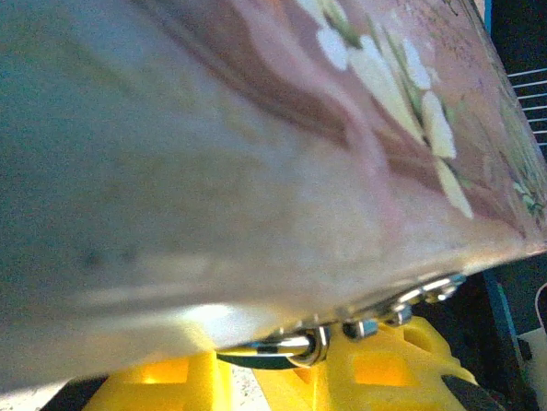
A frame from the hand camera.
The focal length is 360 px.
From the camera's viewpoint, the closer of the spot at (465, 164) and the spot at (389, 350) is the spot at (389, 350).
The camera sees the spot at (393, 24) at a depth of 9.1 centimetres.
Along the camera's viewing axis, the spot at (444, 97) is 10.0 centimetres out.
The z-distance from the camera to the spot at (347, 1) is 7.8 centimetres.
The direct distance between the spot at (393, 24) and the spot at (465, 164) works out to 4.1 centimetres.
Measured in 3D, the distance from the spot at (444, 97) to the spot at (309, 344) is 7.6 centimetres.
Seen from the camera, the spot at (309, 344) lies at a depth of 7.3 centimetres.
